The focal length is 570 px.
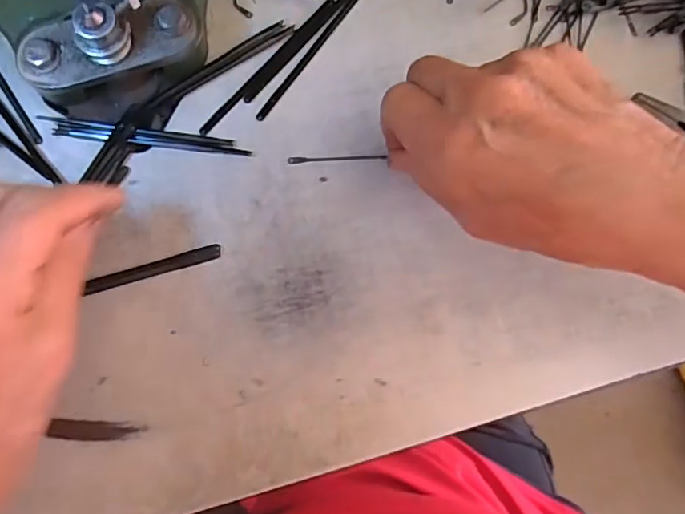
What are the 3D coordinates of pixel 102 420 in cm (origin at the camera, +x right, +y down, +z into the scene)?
(-11.4, 7.6, 26.6)

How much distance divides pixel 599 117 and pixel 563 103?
0.01 m

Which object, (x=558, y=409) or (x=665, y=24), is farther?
(x=558, y=409)

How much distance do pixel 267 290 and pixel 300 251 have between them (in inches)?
0.99

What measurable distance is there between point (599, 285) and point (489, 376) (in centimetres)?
7.1

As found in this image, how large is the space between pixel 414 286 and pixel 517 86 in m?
0.11

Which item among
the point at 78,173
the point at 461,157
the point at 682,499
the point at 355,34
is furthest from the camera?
the point at 682,499

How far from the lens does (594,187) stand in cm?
21.1

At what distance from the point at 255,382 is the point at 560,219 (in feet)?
0.50

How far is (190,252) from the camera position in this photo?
0.28 m

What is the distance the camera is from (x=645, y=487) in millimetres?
1107

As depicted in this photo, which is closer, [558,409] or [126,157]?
[126,157]

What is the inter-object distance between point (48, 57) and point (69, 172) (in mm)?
59

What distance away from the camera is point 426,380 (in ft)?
0.96

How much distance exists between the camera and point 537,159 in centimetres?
21.2

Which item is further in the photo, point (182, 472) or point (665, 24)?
point (665, 24)

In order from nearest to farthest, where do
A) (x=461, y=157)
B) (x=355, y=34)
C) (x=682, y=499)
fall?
(x=461, y=157), (x=355, y=34), (x=682, y=499)

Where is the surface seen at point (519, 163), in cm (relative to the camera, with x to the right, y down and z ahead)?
(6.3, -3.5, 21.3)

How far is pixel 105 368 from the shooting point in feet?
0.88

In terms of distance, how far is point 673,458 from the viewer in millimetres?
1111

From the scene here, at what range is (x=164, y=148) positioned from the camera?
274mm

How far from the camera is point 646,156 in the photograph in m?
0.21

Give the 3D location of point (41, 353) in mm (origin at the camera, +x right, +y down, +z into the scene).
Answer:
(-105, 33, 190)
